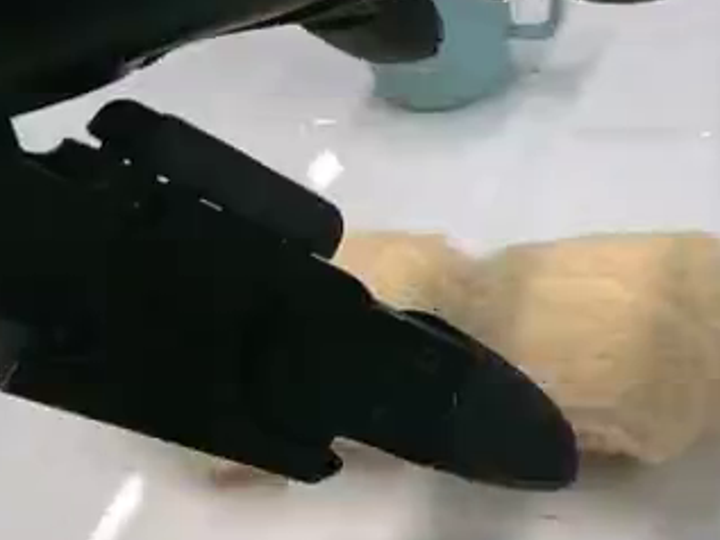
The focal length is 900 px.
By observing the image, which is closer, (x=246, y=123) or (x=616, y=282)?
(x=616, y=282)

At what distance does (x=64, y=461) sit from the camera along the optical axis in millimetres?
311

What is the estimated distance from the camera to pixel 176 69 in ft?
1.667

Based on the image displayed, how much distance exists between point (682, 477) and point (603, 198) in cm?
13.1

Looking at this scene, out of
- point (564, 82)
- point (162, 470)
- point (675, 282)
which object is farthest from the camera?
point (564, 82)

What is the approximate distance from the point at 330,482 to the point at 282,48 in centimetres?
29.1

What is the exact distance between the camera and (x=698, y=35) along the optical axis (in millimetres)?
418

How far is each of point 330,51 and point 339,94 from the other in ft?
0.159

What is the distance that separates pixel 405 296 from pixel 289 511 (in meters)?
0.070

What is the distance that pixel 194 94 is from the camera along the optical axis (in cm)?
48.1

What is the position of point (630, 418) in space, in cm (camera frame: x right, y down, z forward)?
(6.8, 3.8, 22.4)

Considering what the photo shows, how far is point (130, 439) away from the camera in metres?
0.310

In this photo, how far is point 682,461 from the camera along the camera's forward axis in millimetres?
252

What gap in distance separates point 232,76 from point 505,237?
21.2cm

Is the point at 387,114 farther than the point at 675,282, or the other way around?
the point at 387,114

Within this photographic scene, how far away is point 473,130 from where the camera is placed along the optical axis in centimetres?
40.0

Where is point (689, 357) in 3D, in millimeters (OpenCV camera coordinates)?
(88, 24, 233)

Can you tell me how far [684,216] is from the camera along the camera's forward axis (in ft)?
1.070

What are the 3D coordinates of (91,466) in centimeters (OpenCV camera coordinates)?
(-8.2, 6.1, 30.8)

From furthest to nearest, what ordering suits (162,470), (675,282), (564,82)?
(564,82) > (162,470) > (675,282)

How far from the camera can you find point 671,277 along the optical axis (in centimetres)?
24.4

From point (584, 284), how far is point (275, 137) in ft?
0.733

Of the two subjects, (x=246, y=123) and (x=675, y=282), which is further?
(x=246, y=123)
